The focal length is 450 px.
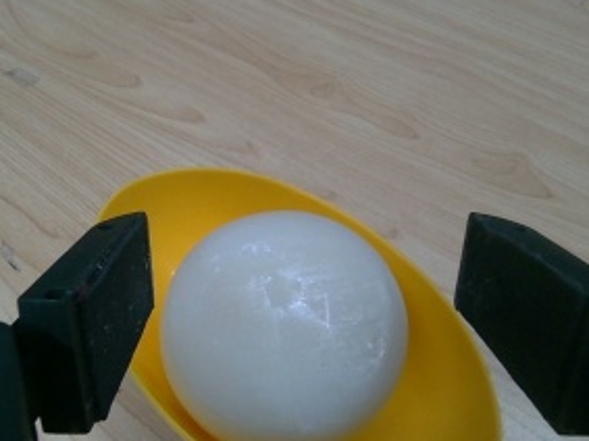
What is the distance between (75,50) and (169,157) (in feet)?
0.369

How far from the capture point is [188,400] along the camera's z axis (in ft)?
0.363

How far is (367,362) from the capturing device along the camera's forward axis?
108mm

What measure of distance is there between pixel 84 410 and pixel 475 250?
0.255ft

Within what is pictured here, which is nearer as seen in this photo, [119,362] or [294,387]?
[119,362]

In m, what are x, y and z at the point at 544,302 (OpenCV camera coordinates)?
(0.041, 0.014, 0.077)

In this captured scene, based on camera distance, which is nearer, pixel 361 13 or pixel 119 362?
pixel 119 362

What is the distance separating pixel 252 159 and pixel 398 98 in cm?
8.9

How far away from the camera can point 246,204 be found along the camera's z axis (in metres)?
0.153

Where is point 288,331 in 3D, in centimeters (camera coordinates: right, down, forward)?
(-0.2, 2.7, 10.9)

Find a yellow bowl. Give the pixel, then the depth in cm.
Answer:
(452, 392), 11.9 cm

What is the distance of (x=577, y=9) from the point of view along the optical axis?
0.301m

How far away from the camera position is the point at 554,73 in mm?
265

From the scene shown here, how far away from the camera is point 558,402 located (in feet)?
0.241

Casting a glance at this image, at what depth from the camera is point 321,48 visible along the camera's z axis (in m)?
0.275

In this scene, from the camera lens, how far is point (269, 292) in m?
0.114

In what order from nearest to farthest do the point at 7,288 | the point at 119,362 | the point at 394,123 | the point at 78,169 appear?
the point at 119,362, the point at 7,288, the point at 78,169, the point at 394,123

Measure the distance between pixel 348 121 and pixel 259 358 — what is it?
16.3 cm

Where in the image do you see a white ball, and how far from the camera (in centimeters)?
(282, 327), 11.0 centimeters
